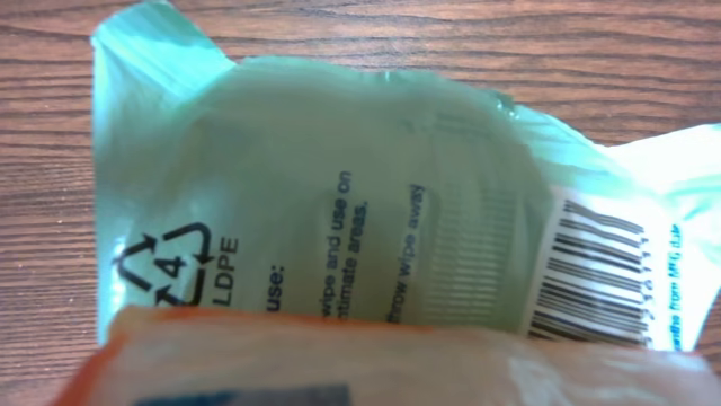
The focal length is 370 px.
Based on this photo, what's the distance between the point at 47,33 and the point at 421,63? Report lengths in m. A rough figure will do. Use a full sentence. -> A string stretched from the point at 47,33 to the point at 421,63 would measure 0.16 m.
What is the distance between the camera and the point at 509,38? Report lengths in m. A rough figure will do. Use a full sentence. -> Seen from the camera, the point at 509,38 lies at a depth of 0.17 m.
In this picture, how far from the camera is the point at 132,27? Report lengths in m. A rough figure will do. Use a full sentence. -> From where the picture was taken, the point at 132,27 is about 0.16 m away.
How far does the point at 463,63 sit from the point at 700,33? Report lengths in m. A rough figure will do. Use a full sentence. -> A straight line from the point at 700,33 to the point at 463,63 would be 0.11 m long.
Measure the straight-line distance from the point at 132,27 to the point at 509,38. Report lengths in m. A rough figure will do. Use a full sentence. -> Measured in 3D, the distance from the point at 132,27 to the point at 509,38 is 0.17 m.
